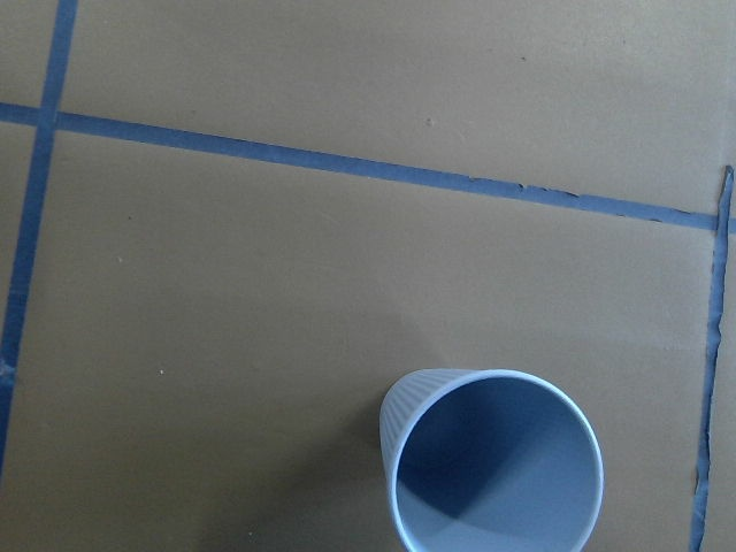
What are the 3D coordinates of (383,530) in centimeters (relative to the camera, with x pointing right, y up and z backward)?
(0.8, -14.1, -29.9)

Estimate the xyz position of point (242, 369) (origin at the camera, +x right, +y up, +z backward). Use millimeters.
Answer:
(-69, -49, -292)

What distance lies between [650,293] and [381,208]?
0.173m

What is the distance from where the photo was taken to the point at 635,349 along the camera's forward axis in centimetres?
32.3

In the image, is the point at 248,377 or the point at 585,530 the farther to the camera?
the point at 248,377

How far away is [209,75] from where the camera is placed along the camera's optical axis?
297mm

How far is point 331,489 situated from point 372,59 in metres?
0.245

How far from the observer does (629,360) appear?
12.69 inches

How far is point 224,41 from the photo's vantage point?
299mm

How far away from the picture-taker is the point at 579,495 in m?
0.229

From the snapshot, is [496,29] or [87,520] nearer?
[87,520]

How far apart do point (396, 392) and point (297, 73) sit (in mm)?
186

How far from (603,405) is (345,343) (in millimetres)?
159

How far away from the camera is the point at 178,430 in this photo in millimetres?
286

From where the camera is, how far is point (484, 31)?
1.049 ft

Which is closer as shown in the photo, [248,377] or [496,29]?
[248,377]

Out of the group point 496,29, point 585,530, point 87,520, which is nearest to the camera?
point 585,530

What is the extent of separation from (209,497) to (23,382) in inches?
4.48

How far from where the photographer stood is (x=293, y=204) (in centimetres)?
30.0

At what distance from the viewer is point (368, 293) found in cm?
30.3

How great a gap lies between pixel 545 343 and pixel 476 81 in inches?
6.33

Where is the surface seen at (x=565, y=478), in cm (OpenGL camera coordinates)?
(8.7, -8.9, -23.7)

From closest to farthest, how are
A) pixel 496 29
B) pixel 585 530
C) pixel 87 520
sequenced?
pixel 585 530 < pixel 87 520 < pixel 496 29
